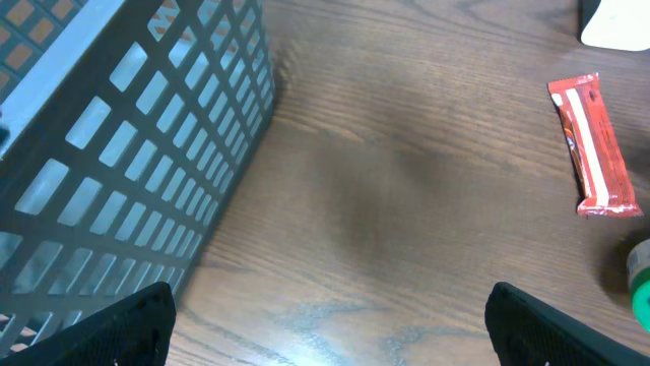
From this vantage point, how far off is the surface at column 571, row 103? 389 mm
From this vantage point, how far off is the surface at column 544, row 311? 73 mm
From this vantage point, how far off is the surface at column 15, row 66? 334 mm
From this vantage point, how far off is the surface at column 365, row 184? 387 mm
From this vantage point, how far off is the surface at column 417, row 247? 357 mm
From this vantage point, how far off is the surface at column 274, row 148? 412 mm
